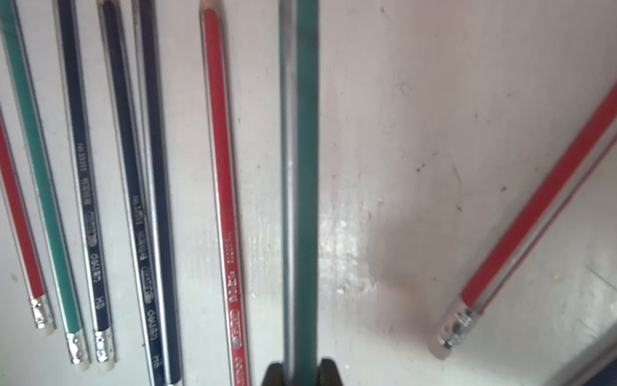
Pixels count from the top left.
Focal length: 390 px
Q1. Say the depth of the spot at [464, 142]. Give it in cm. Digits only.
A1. 11.0

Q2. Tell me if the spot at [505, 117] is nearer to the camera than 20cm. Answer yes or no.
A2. Yes

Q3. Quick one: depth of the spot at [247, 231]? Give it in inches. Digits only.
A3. 5.7

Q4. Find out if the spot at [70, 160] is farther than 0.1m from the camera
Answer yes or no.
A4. Yes

